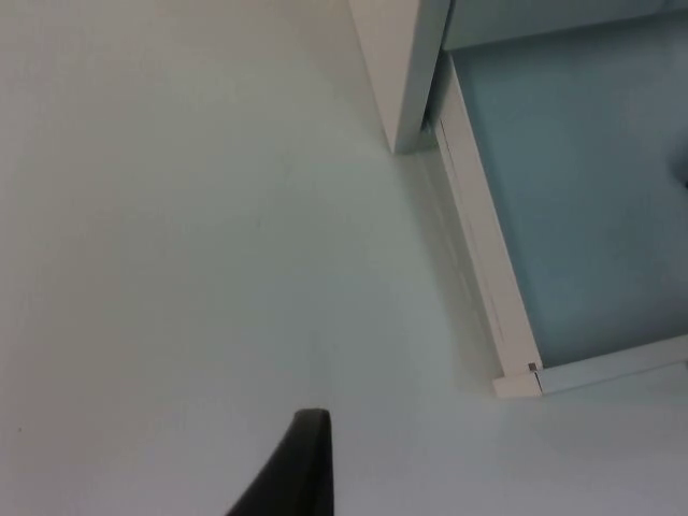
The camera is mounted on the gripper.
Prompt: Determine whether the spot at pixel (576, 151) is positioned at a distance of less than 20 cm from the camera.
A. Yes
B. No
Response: B

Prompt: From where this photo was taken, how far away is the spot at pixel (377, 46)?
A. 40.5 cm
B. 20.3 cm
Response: A

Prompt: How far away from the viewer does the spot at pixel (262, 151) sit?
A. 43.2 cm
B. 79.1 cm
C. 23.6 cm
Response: A

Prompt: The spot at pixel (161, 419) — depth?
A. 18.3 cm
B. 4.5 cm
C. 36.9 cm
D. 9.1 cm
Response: C

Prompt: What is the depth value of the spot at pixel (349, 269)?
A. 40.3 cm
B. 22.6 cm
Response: A

